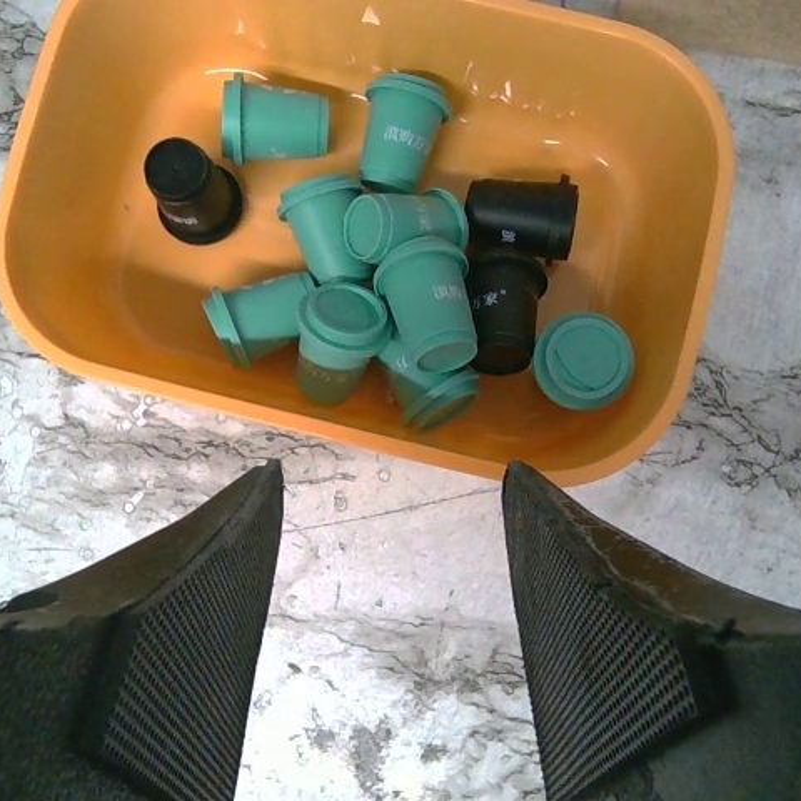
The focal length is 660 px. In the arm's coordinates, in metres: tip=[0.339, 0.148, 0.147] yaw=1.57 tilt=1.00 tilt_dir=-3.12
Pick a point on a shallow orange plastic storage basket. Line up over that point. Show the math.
Shallow orange plastic storage basket: at (589, 99)
Where the gripper would land: (399, 485)
Gap right in the picture ≈ 0.076 m
Gap up in the picture ≈ 0.152 m
Picture right, in the arm's axes = (cos(yaw), sin(yaw)) = (cos(1.57), sin(1.57)) = (0.001, 1.000)
Picture up, in the arm's axes = (-sin(yaw), cos(yaw)) = (-1.000, 0.001)
Move = gap right * picture right + gap up * picture up = 0.076 * (0.001, 1.000) + 0.152 * (-1.000, 0.001) = (-0.152, 0.076) m
Target = tip + move = (0.339, 0.148) + (-0.152, 0.076) = (0.187, 0.224) m
Length of the move = sqrt((-0.152)^2 + 0.076^2) = 0.170 m
Lined up before the move (within 0.02 m)? 0.170 >= 0.02, so no
